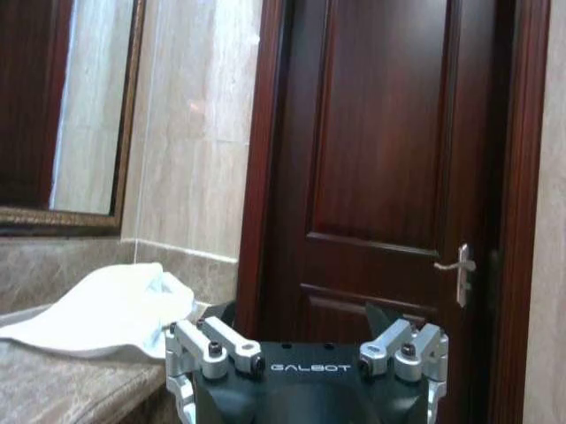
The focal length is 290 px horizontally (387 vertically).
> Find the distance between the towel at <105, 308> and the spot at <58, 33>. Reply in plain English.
95.4 centimetres
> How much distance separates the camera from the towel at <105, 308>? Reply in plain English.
I'd estimate 60.9 centimetres.
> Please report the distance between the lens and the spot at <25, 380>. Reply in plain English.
It's about 44.4 centimetres away.
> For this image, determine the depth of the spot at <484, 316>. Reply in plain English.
About 85.7 centimetres from the camera.
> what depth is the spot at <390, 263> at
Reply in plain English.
It's about 95.4 centimetres away.
